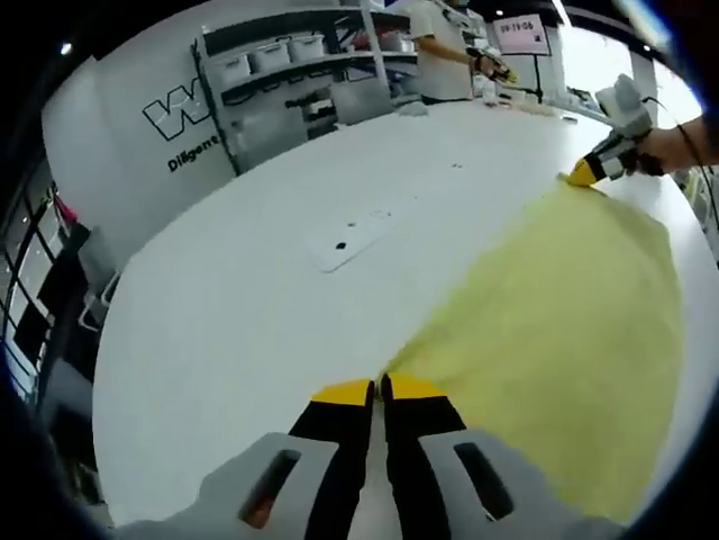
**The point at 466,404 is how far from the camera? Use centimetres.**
The point at 466,404 sits about 10.1 centimetres away.

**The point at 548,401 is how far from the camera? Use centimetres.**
The point at 548,401 sits about 8.4 centimetres away.

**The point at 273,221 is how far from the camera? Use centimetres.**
The point at 273,221 sits about 31.4 centimetres away.

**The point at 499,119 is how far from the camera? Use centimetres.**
The point at 499,119 sits about 56.7 centimetres away.

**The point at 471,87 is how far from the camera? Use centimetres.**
The point at 471,87 sits about 95.9 centimetres away.

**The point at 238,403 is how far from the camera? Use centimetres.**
The point at 238,403 sits about 13.4 centimetres away.

